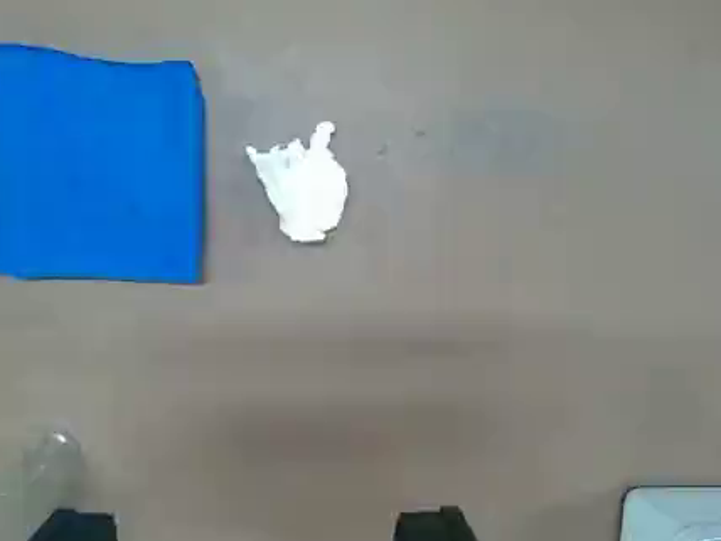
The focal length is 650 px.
[request] Say whether the blue cloth located at 96,162 is located less than 1000 mm from the camera that shot this. Yes or no?
[reply] yes
[request] distance from camera to the spot at pixel 85,164? A rough figure will do.
[reply] 526 mm
[request] Could you estimate how far the used tissue located at 300,184 is from the camera? A rough figure will do.
[reply] 553 mm
[request] What's the distance to the spot at pixel 145,273 from the camera position? A rough figure will do.
[reply] 539 mm
